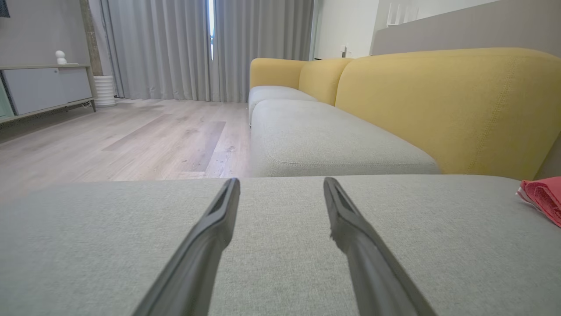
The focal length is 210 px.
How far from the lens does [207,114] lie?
2.463 m

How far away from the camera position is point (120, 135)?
1.639m

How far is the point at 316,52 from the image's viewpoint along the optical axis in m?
2.947

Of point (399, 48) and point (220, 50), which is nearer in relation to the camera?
point (399, 48)

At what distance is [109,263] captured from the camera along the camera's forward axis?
0.631 ft

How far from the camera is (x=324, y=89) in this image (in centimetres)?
172.9

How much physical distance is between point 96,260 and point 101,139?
5.882 ft

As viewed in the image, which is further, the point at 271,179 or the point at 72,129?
the point at 72,129

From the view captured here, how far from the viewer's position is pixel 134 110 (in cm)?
246.8

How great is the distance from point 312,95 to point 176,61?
2.284 meters

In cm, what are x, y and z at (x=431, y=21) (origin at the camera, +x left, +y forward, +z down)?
(-79.0, 107.6, -76.1)

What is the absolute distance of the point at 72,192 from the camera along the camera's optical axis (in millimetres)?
312

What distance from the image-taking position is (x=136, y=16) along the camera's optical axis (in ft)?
9.193

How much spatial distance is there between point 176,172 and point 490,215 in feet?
4.015

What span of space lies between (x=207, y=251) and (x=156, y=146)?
65.26 inches

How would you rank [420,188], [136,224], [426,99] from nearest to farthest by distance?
[136,224]
[420,188]
[426,99]

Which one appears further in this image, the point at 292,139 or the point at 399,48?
the point at 399,48

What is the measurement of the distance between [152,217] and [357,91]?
1252 mm

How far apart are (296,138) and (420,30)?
1111 millimetres

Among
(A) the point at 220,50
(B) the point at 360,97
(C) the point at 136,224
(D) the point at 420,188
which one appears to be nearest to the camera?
(C) the point at 136,224

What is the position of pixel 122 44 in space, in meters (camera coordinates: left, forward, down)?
(2.235, 2.912, -1.723)

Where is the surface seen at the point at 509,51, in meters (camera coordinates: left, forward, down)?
(-0.615, 0.533, -0.310)

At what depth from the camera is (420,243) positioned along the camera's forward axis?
0.767 ft
